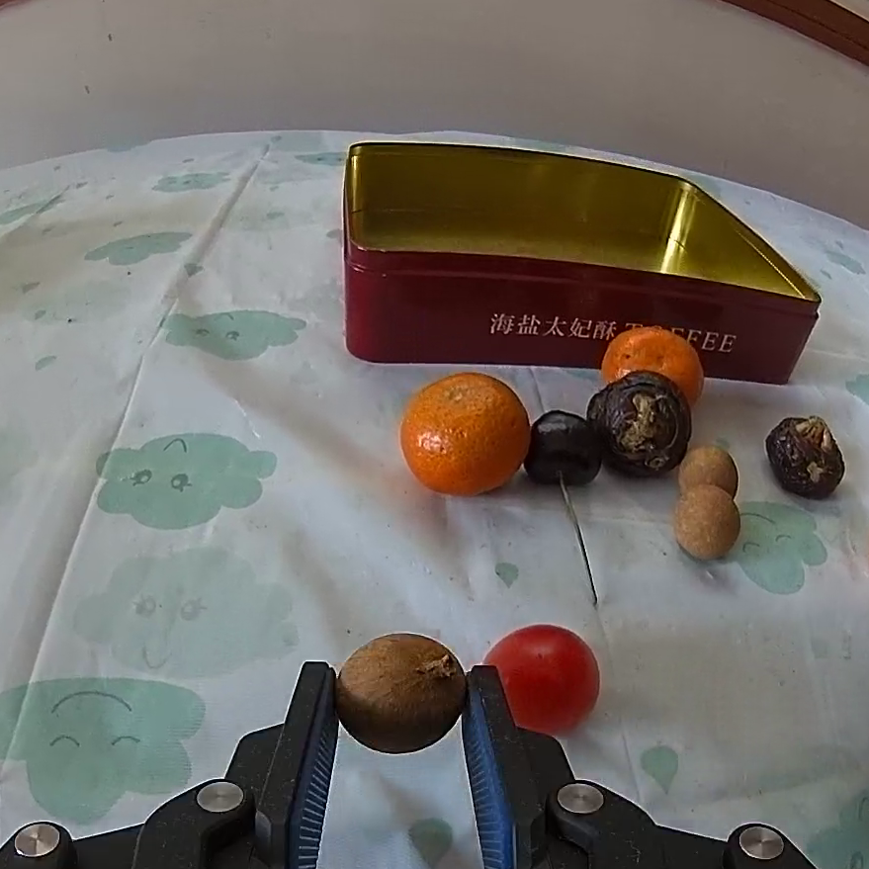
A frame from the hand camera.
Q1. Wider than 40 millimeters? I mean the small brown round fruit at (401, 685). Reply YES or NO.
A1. NO

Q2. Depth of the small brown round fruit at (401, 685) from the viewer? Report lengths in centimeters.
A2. 10.6 centimeters

